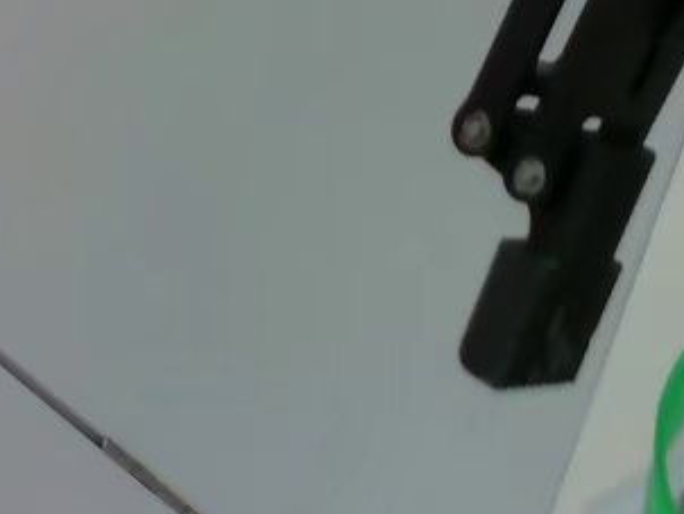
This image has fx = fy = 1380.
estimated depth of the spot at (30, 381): 37.8 centimeters
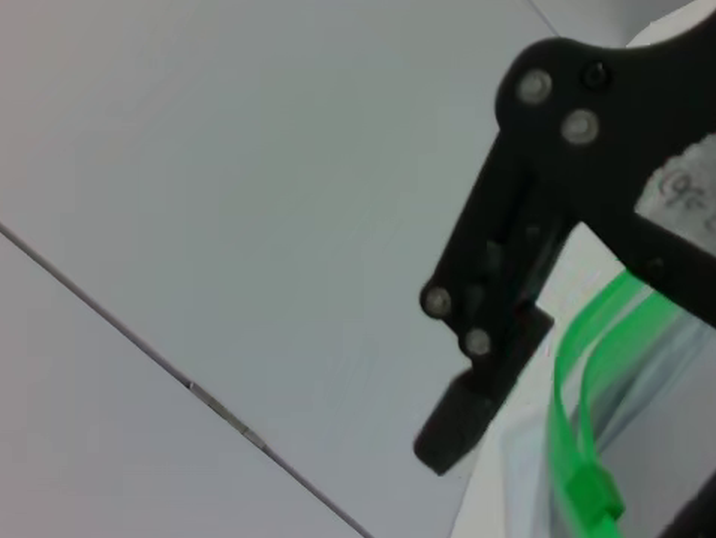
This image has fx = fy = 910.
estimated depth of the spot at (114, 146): 39.0 centimeters
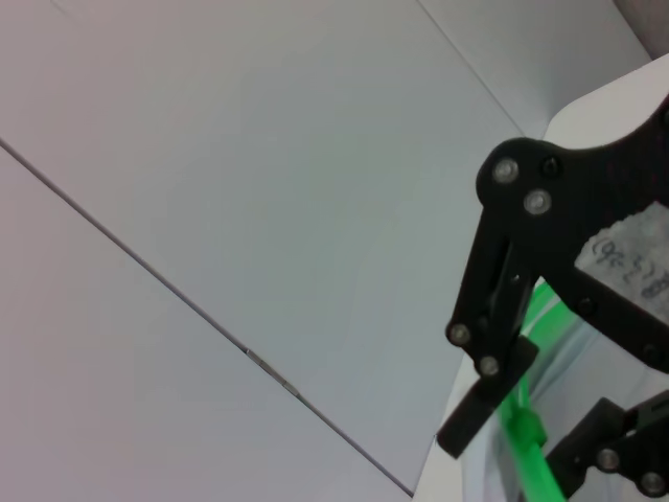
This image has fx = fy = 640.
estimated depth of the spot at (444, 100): 55.9 centimeters
